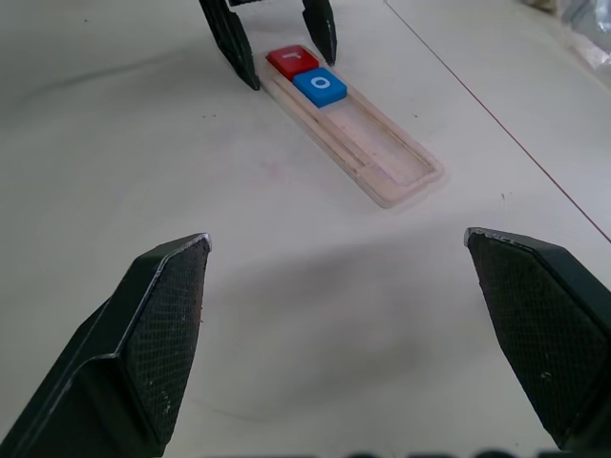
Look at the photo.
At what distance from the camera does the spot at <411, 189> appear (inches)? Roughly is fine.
10 inches

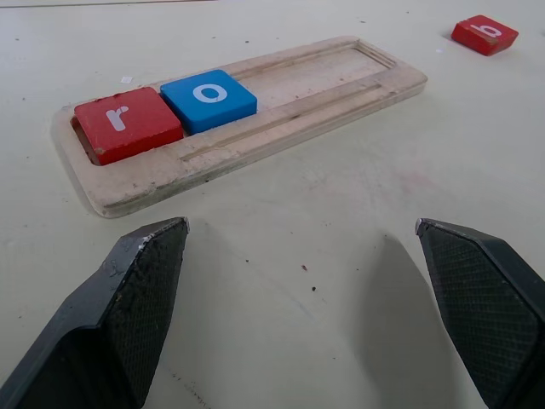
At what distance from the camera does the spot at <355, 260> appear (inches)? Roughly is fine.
4 inches

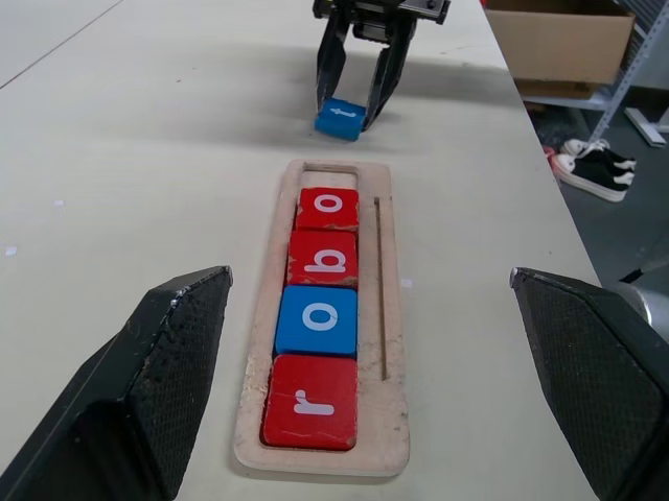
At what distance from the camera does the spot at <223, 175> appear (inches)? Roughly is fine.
9 inches

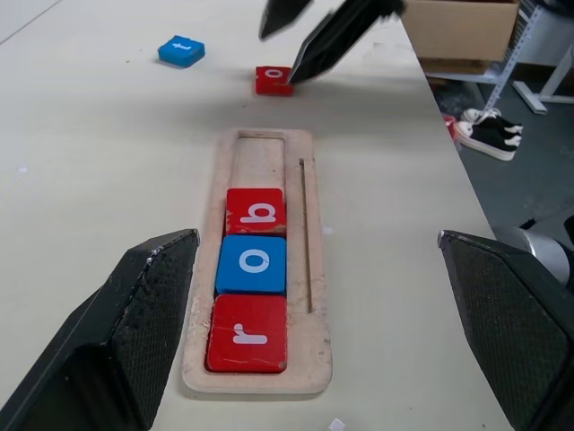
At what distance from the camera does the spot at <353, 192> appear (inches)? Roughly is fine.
8 inches

